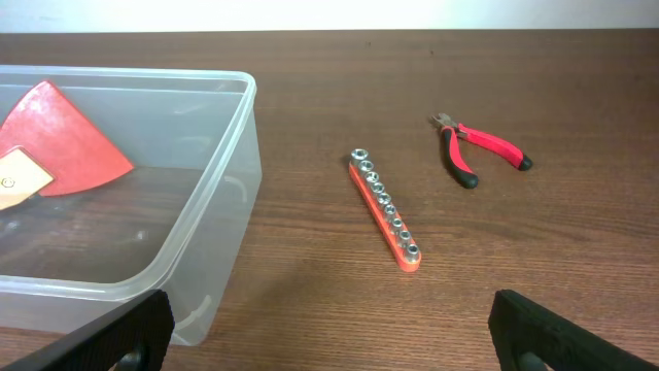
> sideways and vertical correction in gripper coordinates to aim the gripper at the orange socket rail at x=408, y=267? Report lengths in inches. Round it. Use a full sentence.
The alignment correction needed for the orange socket rail at x=408, y=267 in the gripper's frame is 2 inches right and 3 inches down.
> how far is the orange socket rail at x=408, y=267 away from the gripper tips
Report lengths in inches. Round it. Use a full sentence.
The orange socket rail at x=408, y=267 is located 6 inches from the end effector's fingertips.
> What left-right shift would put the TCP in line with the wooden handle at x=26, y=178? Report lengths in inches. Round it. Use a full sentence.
In the left-right direction, the wooden handle at x=26, y=178 is displaced from the claw by 10 inches left.
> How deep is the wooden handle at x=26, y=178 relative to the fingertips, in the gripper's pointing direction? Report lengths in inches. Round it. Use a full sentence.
The approach-axis offset between the TCP and the wooden handle at x=26, y=178 is 7 inches.
